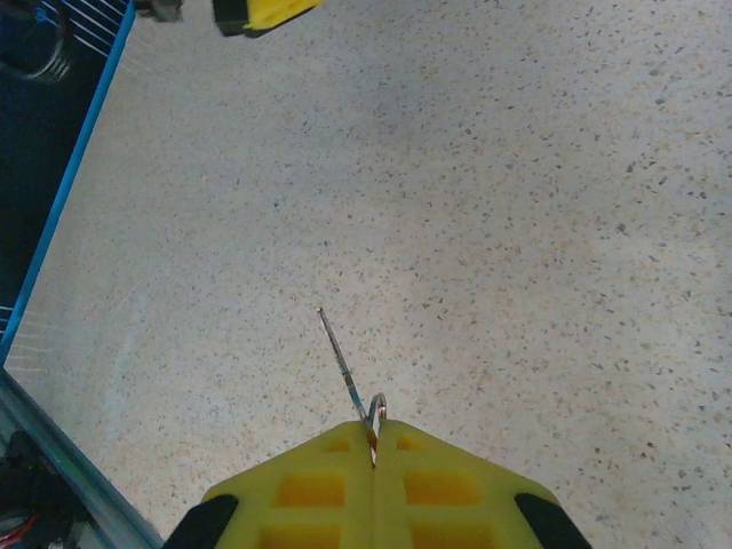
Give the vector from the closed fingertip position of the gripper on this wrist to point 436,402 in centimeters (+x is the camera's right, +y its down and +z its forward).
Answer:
(3.7, 3.4, 15.7)

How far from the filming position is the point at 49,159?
2.277 feet

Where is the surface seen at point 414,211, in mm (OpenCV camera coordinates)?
(30, -44, 290)

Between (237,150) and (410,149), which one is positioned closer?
(410,149)

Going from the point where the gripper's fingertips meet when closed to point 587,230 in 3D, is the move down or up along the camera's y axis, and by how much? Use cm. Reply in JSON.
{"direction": "up", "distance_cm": 5.9}

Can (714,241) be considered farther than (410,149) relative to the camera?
No

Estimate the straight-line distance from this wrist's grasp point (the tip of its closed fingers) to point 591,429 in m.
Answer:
0.154

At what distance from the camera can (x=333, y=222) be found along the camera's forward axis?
1.078 feet

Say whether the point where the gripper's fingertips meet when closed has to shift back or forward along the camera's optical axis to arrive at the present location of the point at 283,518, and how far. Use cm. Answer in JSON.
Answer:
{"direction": "back", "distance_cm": 3.4}

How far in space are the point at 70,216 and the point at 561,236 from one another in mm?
652

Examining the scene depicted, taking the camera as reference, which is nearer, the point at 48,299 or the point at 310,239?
the point at 310,239

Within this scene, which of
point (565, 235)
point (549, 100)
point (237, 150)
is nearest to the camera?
point (565, 235)

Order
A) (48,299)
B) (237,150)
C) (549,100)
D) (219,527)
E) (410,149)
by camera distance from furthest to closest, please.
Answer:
(48,299) → (237,150) → (410,149) → (549,100) → (219,527)

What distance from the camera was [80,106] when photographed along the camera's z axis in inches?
28.14

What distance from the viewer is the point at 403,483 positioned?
0.068 m

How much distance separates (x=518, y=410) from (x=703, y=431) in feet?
0.247

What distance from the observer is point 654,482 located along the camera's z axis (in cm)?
18.6

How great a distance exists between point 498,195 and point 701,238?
0.101 metres

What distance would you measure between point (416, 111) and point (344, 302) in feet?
0.464

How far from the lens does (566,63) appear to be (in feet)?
0.839

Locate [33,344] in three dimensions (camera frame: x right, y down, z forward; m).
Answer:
(-0.441, 0.087, 0.584)

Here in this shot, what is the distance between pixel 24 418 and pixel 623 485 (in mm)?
640

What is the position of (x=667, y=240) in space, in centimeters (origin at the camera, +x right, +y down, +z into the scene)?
(13.9, -1.8, 20.5)

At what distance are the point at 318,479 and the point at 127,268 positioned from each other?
19.39 inches

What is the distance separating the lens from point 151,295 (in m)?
0.446

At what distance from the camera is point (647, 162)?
0.218 meters

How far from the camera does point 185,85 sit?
0.521 metres
